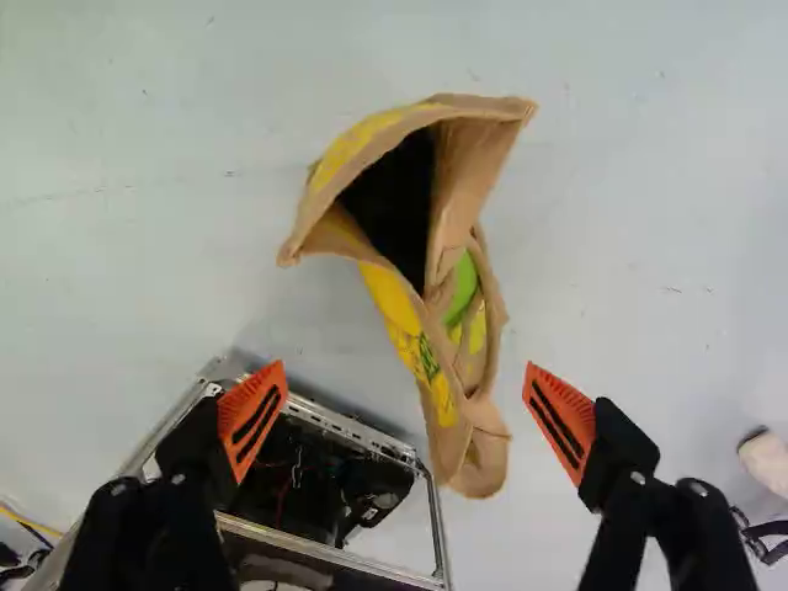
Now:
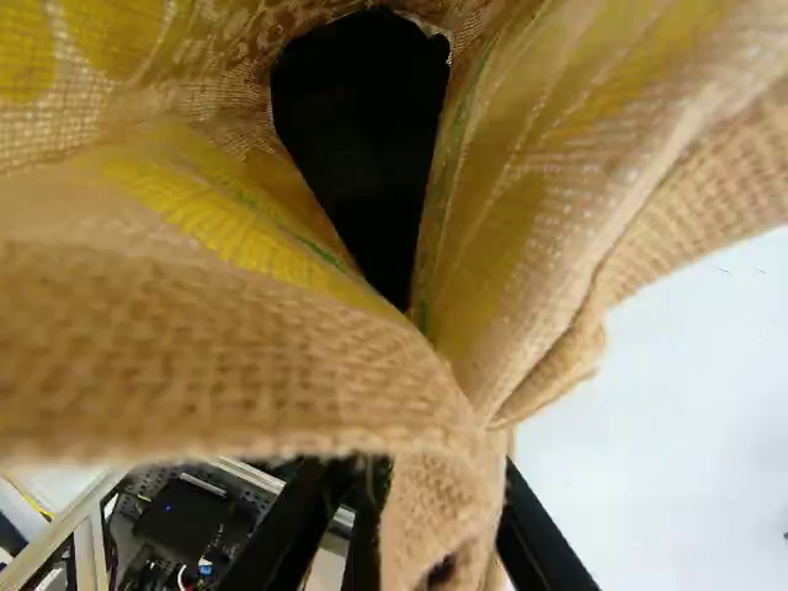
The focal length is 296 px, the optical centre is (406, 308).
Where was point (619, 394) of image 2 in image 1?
hidden
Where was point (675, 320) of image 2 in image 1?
[627, 335]
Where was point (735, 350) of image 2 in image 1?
[682, 359]
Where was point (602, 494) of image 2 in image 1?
[558, 483]
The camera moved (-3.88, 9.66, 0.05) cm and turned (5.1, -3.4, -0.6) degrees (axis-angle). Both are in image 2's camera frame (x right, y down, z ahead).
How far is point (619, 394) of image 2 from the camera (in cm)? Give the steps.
In image 1: hidden, so can't triangulate
Depth ≈ 68.4 cm
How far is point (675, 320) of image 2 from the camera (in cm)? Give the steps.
In image 1: (627, 335)
Lens distortion: small
With the camera's turn undone = (627, 335) rotated by (-5.1, 3.4, 0.6) degrees = (658, 366)
Shift in y = 366 − 320 = 46 px
Pixels from centre = 366 − 308 = 58 px
Depth = (focal length × move down − pixels from centre × move ahead) / shift = (296 × 9.66 − 58 × 0.05) / 46 = (2859.36 − 2.9) / 46 = 2856.46 / 46 = 62.1 cm
